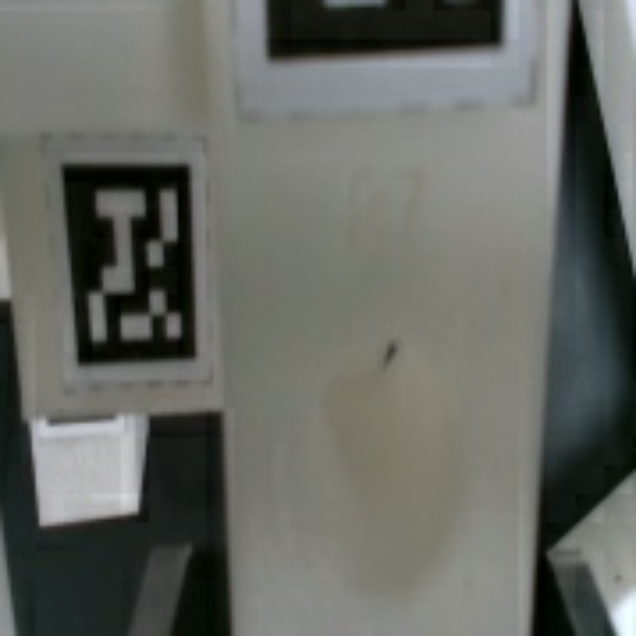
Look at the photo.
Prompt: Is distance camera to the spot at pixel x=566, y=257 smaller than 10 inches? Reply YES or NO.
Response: YES

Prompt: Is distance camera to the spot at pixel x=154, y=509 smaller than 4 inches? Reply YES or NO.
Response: NO

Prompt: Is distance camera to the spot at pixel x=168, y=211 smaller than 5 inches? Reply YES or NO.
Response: YES

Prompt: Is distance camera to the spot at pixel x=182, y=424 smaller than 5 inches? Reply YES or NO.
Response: NO

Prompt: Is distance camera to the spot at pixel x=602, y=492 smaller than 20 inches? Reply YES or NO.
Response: YES

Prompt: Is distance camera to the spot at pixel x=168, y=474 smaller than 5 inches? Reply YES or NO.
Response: NO

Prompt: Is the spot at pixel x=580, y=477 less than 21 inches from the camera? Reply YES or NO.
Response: YES

